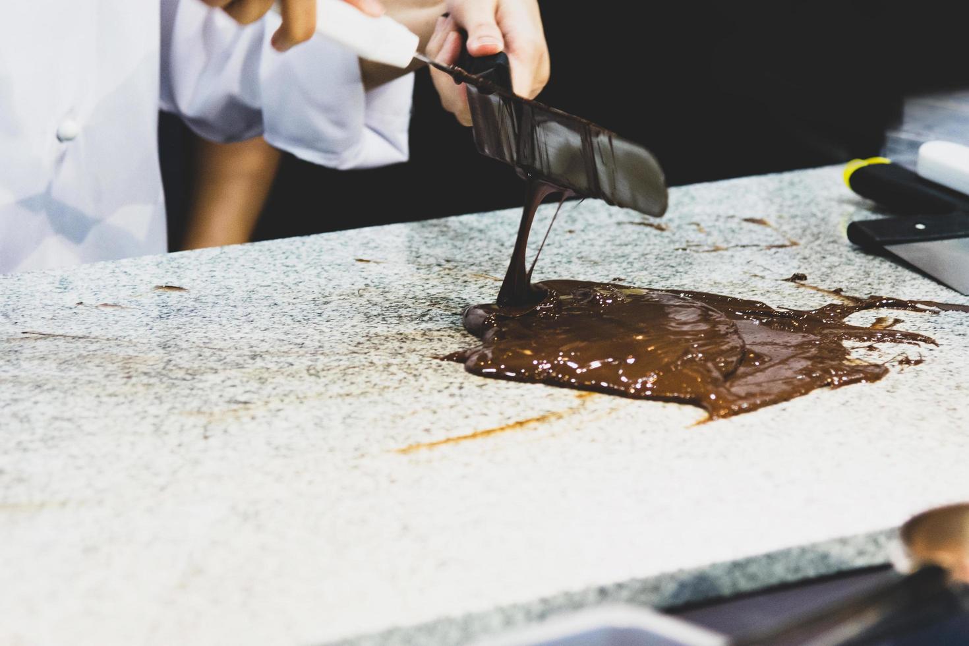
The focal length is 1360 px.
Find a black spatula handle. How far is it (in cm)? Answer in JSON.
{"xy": [488, 68], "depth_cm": 112.6}
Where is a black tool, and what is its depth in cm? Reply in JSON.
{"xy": [556, 142], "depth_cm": 102.5}
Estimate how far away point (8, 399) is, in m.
0.95
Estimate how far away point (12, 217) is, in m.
1.31
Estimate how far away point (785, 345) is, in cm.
101.2
